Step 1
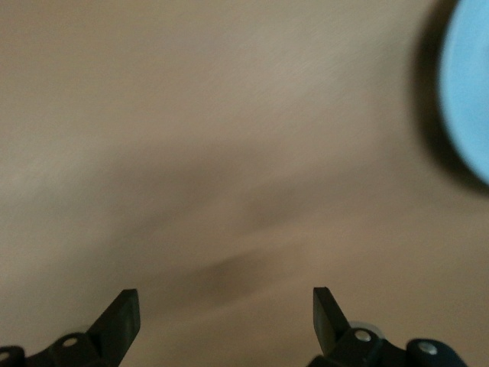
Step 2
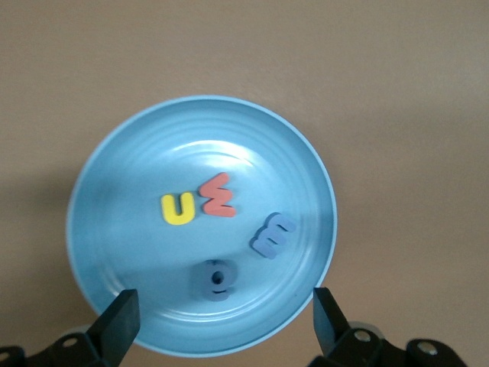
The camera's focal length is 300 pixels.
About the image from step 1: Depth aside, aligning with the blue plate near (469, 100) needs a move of 17.7 centimeters right and 11.5 centimeters up.
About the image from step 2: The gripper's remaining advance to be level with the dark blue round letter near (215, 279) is 7.5 centimeters.
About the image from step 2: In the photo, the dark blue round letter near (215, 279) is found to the left of the gripper.
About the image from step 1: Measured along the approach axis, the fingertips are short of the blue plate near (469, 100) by 6.6 centimeters.
